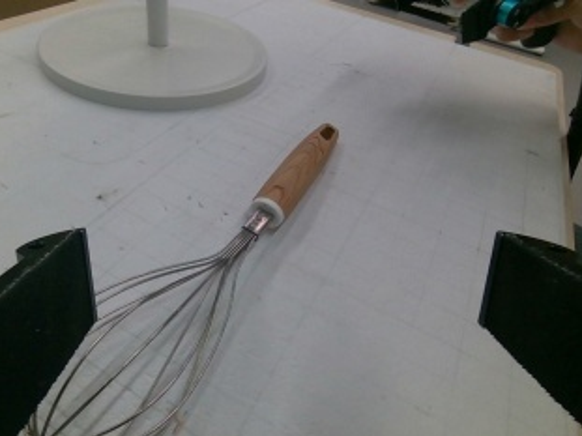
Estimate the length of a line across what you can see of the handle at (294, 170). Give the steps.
Actual span ≈ 2.2 cm
Endpoints: (283, 162), (312, 183)
Span in pixels = √((312 − 283)² + (183 − 162)²) = 36 px
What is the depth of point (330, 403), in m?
0.168
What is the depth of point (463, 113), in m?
0.380
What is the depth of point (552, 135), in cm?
37.1
